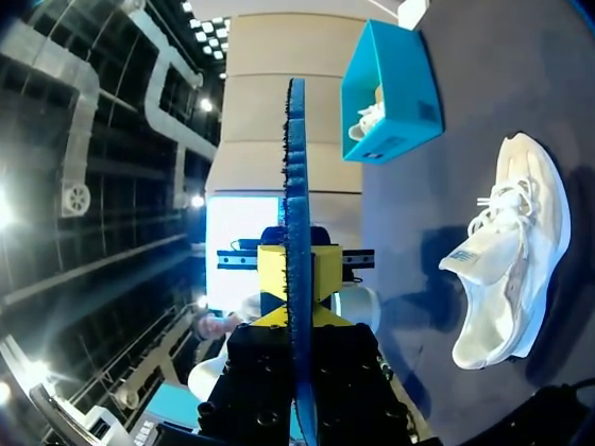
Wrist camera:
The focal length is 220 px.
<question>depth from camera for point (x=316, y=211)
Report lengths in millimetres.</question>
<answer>2055</answer>
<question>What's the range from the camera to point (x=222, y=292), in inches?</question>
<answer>74.8</answer>
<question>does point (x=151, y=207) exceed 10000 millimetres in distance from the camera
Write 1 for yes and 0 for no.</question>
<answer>0</answer>
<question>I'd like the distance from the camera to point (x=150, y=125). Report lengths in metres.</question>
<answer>3.854</answer>
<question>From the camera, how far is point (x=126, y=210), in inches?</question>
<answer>144.2</answer>
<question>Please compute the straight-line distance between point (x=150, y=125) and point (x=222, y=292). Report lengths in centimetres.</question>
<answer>428.5</answer>
